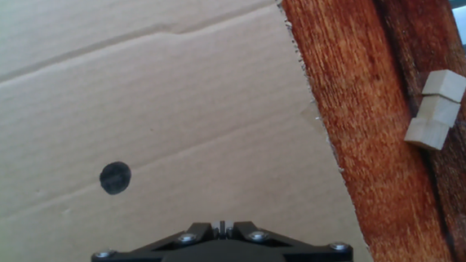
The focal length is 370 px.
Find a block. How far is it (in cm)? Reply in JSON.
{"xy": [445, 84], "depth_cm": 27.9}
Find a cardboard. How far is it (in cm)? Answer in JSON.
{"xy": [140, 74], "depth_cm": 26.1}
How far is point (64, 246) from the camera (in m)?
0.257
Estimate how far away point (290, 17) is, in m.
0.283
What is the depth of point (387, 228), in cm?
29.6
